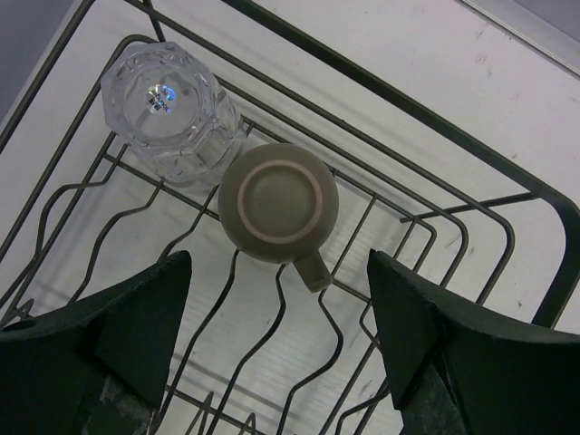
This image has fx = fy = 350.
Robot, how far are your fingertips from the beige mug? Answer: Close to 0.041 m.
